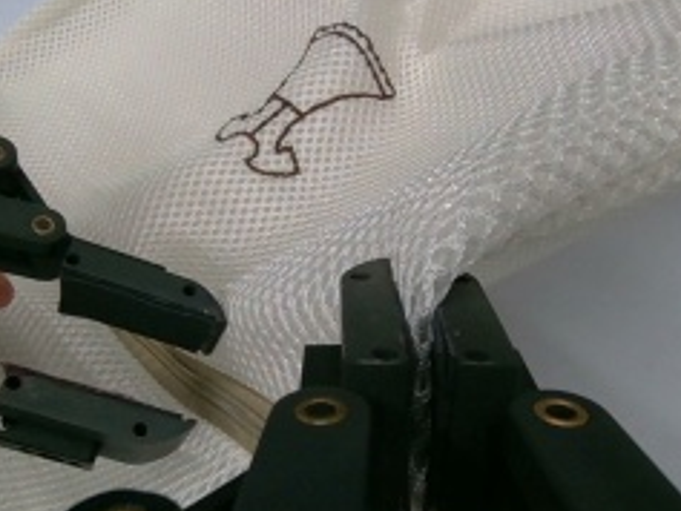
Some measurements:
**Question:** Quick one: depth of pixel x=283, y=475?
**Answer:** Approx. 0.061 meters

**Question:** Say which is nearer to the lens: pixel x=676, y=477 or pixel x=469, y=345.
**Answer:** Pixel x=469, y=345

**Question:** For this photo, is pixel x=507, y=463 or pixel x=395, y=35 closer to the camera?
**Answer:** Pixel x=507, y=463

